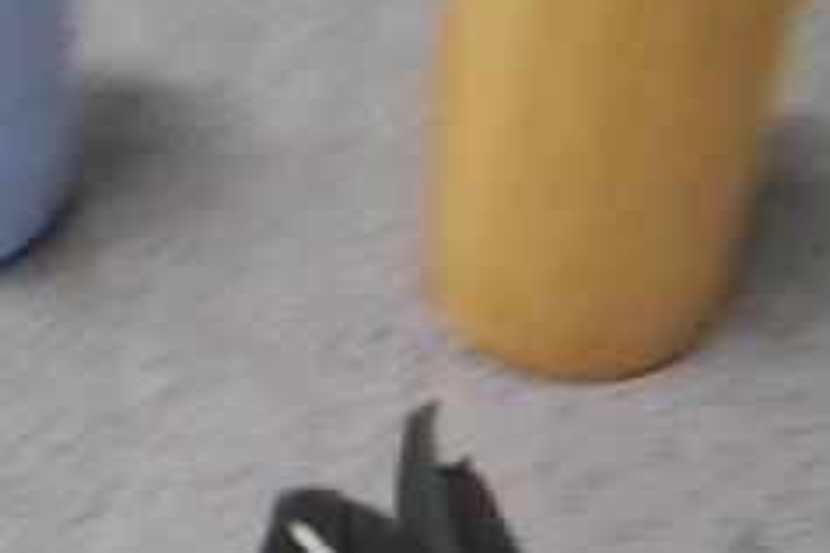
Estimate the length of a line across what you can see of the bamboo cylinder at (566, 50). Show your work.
True size ~ 7.3 cm
Edge pixels: (440, 43), (779, 64)
Apparent size = sqrt((779 - 440)**2 + (64 - 43)**2) = 340 px
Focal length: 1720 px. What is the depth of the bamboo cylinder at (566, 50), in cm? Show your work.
Depth = focal length * true size / apparent size = 1720 * 7.3 / 340 = 36.9 cm
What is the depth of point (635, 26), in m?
0.345
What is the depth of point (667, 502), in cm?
39.4
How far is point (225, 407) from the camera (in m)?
0.414
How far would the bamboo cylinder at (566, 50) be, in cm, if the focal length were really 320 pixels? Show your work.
Depth = focal length * true size / apparent size = 320 * 7.3 / 340 = 6.9 cm
